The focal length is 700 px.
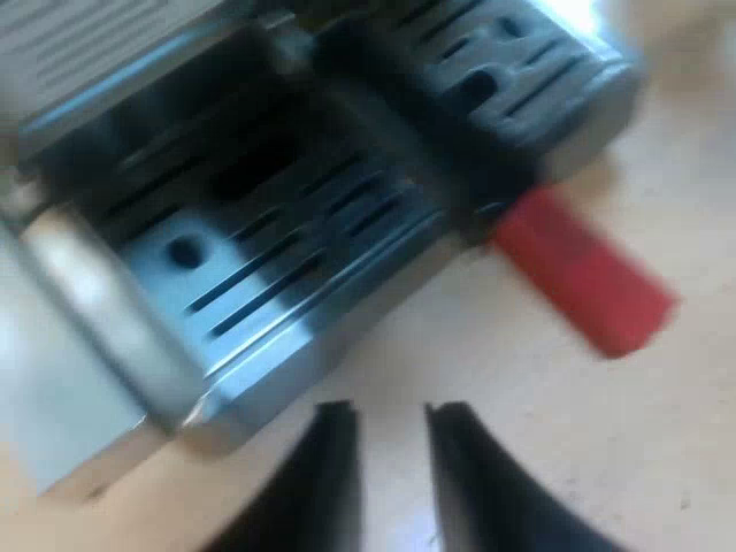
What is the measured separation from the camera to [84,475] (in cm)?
30.0

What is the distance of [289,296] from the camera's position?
31.9cm

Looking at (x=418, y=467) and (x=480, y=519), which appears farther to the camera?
(x=418, y=467)

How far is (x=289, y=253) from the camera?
1.072 feet

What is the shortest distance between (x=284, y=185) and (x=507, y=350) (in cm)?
14.7

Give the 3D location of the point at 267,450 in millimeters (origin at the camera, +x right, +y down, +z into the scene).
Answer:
(-54, 77, 345)

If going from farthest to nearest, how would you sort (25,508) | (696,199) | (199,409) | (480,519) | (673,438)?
(696,199) → (673,438) → (25,508) → (199,409) → (480,519)

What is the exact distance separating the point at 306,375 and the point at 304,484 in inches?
9.80

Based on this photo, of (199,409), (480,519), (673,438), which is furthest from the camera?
(673,438)

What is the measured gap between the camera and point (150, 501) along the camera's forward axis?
332mm

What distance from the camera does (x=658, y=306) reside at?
178mm

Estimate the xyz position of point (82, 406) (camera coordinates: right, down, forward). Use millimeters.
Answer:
(-125, 48, 297)

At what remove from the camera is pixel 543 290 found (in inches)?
7.35

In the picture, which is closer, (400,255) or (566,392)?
(400,255)

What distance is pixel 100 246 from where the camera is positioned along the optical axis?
322mm

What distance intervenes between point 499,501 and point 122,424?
24.7 cm

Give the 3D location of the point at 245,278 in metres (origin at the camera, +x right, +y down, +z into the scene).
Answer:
(-0.061, -0.007, 0.320)

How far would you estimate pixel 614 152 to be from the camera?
0.43 metres

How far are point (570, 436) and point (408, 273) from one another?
0.392 ft

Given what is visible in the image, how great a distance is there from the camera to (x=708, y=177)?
0.43m

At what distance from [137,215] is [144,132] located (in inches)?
1.59

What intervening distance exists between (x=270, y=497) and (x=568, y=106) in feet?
1.09
